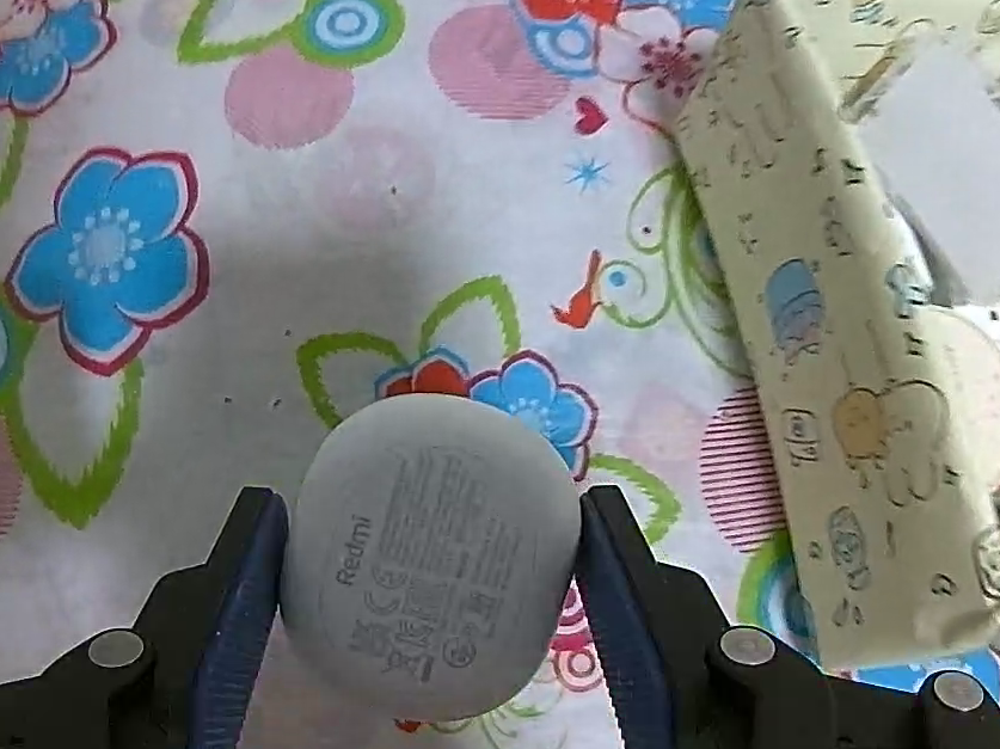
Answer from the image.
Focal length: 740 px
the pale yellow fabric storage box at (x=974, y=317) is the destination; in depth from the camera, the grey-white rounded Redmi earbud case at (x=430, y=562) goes farther
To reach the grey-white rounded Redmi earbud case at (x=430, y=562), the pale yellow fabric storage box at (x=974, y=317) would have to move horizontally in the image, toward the left.
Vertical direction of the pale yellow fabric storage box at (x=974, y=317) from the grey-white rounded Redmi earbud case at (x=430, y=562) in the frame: up
